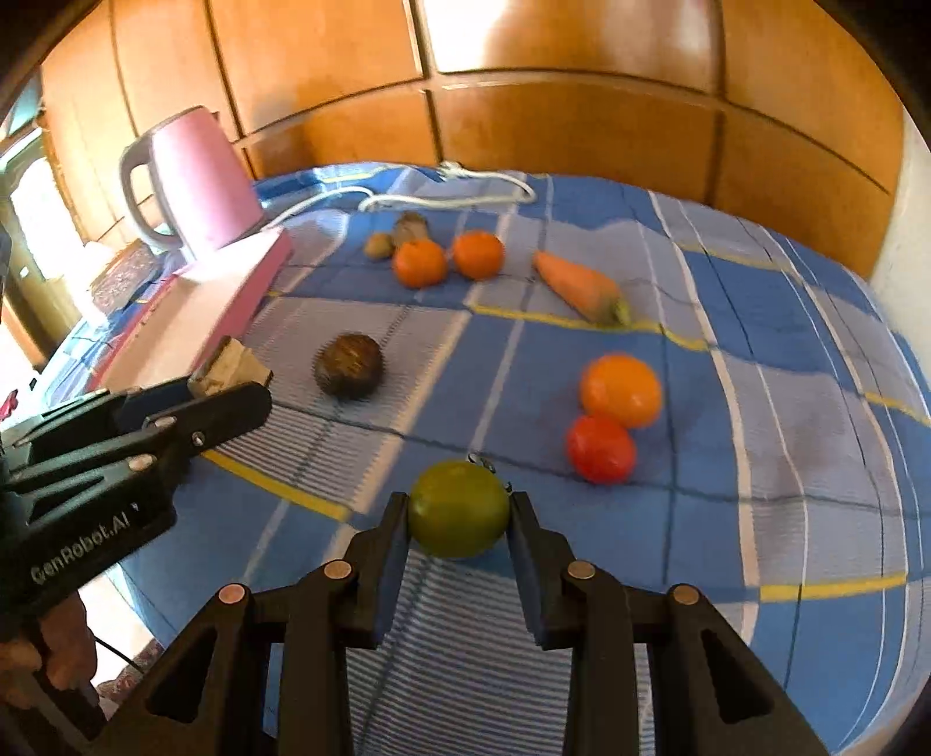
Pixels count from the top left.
Q1. With view-space z negative in front of the camera, would the green tomato near (x=460, y=507) or the large orange near (x=418, y=263) have a z of smaller magnitude? Answer the large orange near (x=418, y=263) or the green tomato near (x=460, y=507).
A1. the green tomato

Q2. Suppose a sound pulse were emitted from the camera. Which would it hit later, the carrot or the glossy red tomato near (x=599, y=445)?
A2. the carrot

Q3. Which way, left or right, should the view swing so the shot moves off the carrot and onto the large orange near (x=418, y=263)?
A3. left

Q4. Suppose the carrot and the large orange near (x=418, y=263) swapped positions. From the camera's view, which side of the large orange near (x=418, y=263) would the carrot sit on, right or left?
A4. left

Q5. Would the green tomato near (x=460, y=507) have a bigger row number than the carrot in an image array where row 0 is the top?
A5. yes

Q6. In a camera coordinate system whose z axis points into the scene, would the carrot sit at a higher z than the glossy red tomato near (x=599, y=445)?
A6. yes

